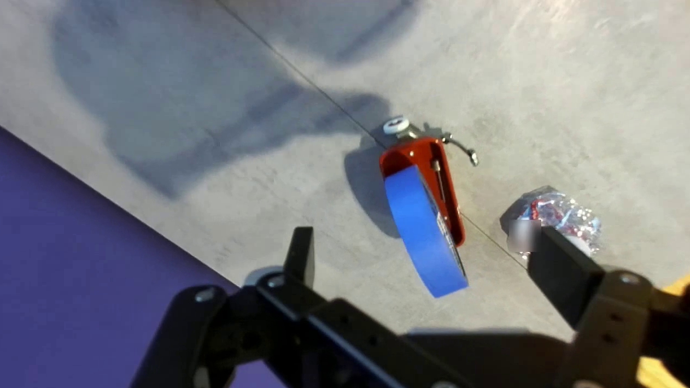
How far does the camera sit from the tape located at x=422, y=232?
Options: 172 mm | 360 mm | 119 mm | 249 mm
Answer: 249 mm
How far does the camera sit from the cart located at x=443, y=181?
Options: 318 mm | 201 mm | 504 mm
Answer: 318 mm
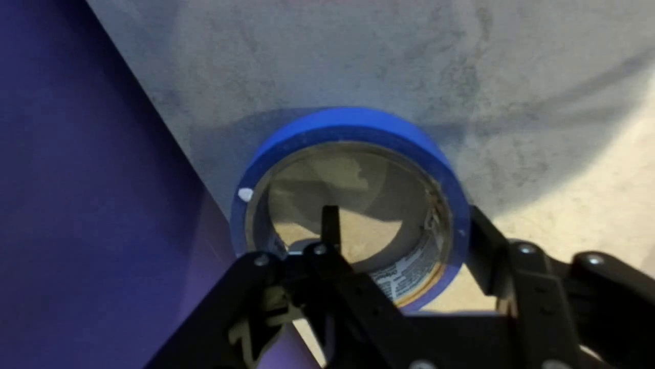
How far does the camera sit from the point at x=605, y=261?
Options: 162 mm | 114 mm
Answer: 114 mm
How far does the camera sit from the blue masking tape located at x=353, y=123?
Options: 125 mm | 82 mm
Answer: 125 mm
